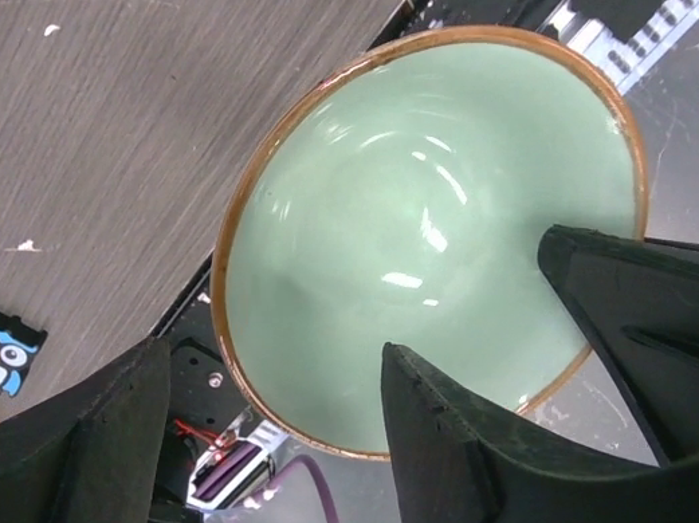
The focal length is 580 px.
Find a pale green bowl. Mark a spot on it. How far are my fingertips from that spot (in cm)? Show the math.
Where the fingertips would meet: at (273, 346), depth ≈ 14.9 cm
Pale green bowl: at (462, 145), depth ≈ 16.2 cm
Ahead = object depth - fingertip depth = 16.2 - 14.9 = 1.3 cm
Right of the fingertips ≈ 5.3 cm
Down from the fingertips ≈ -5.5 cm
Distance = √(ahead² + right² + down²) = √(1.3² + 5.3² + (-5.5)²) = 7.7 cm
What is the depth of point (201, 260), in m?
0.385
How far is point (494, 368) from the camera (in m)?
0.183
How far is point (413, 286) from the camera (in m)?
0.187
